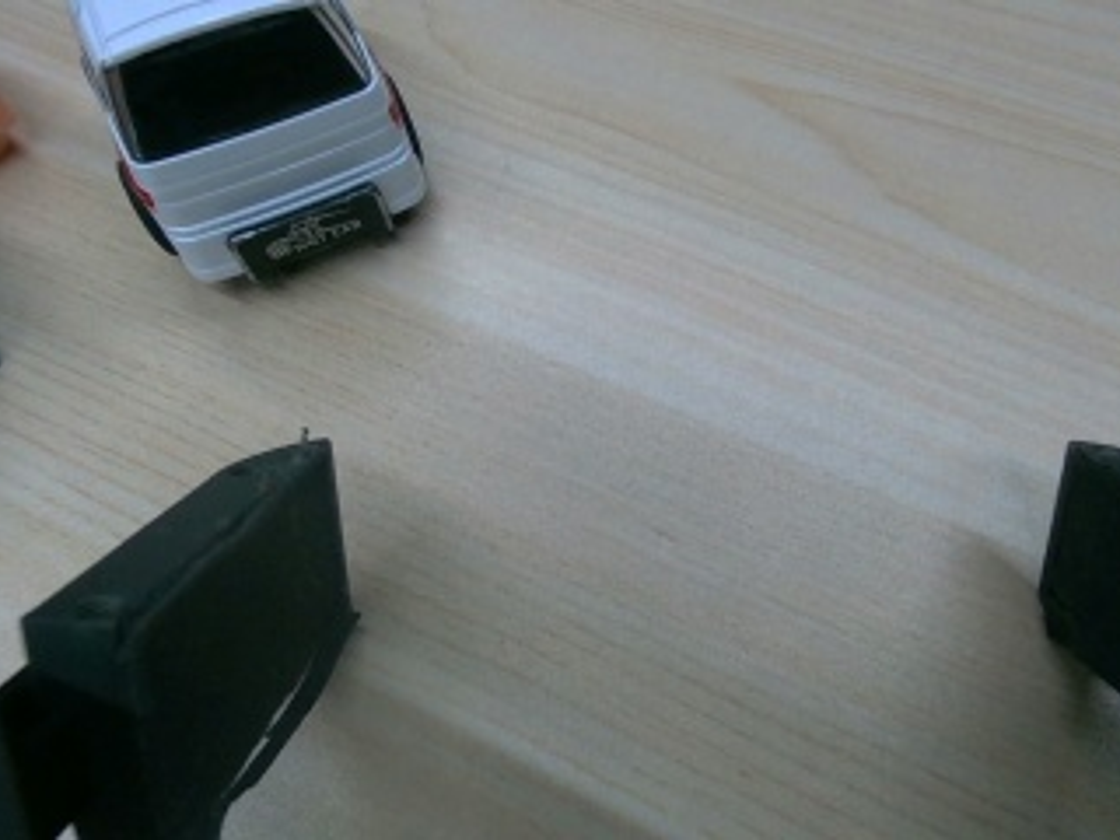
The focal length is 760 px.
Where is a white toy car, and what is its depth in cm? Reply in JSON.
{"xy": [264, 131], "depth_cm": 10.3}
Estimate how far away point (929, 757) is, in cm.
8.9
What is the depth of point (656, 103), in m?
0.141
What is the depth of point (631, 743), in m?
0.090
